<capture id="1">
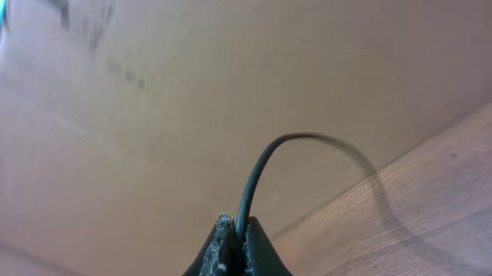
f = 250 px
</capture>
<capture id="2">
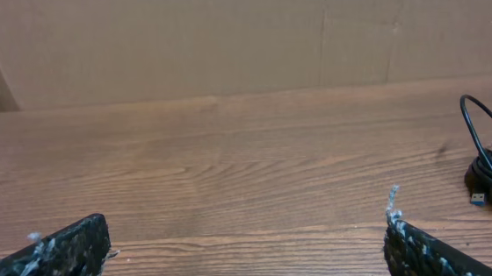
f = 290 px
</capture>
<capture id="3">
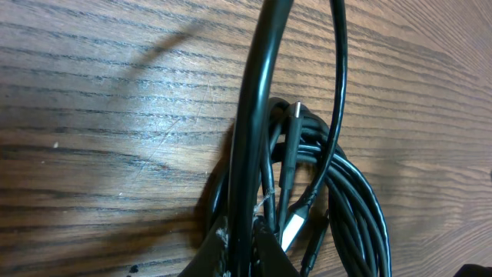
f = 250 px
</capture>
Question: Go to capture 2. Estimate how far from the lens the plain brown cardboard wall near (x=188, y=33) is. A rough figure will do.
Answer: ~552 millimeters

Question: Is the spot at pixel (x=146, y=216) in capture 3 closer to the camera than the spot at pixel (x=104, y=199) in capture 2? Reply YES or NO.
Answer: YES

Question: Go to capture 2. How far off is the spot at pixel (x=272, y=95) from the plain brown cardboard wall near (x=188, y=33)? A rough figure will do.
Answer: ~207 millimeters

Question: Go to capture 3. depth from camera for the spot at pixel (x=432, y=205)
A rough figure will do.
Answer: ~249 millimeters

